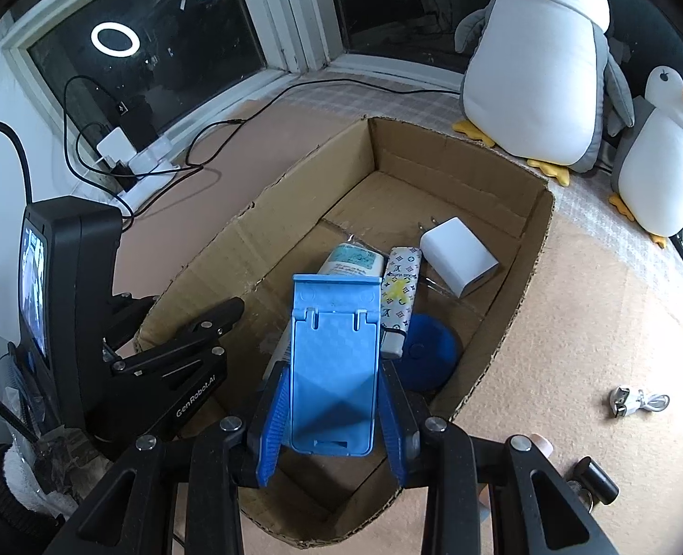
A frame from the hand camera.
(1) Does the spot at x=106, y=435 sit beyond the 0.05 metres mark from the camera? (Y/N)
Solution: Y
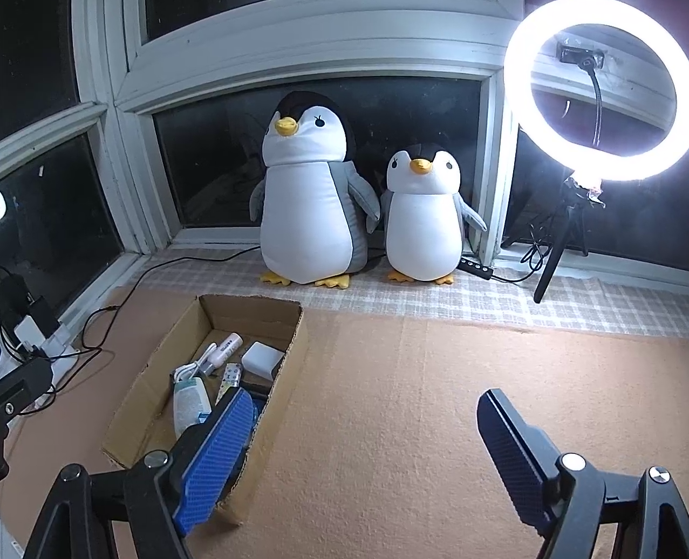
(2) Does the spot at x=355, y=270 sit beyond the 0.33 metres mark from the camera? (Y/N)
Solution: Y
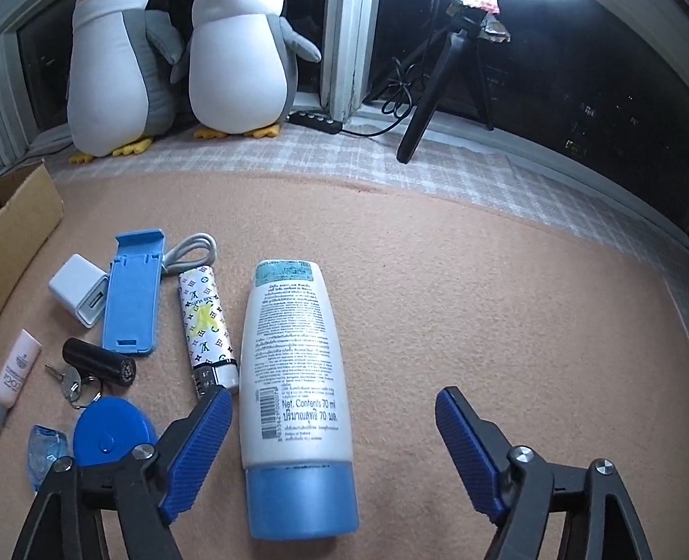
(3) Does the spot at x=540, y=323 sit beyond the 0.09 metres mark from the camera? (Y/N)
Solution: Y
